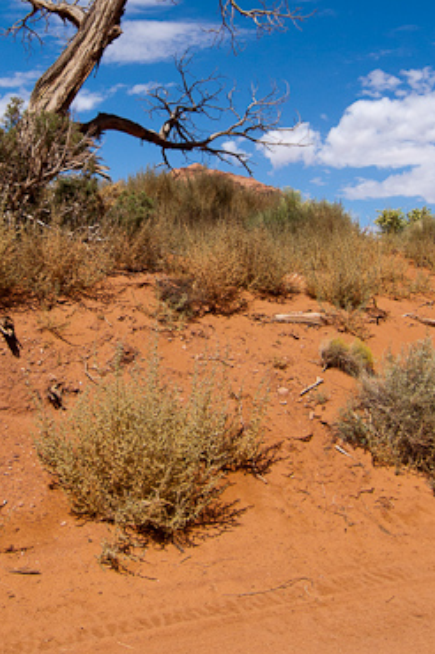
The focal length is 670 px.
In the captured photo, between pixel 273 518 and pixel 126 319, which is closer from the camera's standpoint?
pixel 273 518

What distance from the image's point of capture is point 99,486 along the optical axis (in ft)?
15.5

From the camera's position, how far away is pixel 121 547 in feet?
14.8

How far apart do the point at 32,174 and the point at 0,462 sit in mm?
5042

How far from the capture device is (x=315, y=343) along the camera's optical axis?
25.5 ft

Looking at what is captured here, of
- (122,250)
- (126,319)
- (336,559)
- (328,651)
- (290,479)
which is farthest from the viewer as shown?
(122,250)

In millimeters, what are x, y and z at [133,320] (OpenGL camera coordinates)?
(-896, 94, -7120)

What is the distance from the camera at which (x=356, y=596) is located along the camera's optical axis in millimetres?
4330

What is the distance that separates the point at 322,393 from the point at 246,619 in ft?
10.4

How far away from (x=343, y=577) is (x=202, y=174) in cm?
1201

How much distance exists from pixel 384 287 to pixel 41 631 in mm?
7710

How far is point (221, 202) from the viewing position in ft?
48.0

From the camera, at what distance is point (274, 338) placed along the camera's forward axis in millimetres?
7645

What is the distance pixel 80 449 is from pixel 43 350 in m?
1.68

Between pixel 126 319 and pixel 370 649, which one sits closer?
pixel 370 649

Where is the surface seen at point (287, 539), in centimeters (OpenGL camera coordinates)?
(46, -140, -492)

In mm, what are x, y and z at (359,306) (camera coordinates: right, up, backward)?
(1832, 311, -8863)

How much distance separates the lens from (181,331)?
7158 mm

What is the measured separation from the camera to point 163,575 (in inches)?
171

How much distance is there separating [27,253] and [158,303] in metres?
1.58

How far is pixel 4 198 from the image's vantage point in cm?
836

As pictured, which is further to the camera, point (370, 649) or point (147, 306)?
point (147, 306)

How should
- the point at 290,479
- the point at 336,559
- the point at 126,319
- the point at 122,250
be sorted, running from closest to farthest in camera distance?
the point at 336,559, the point at 290,479, the point at 126,319, the point at 122,250
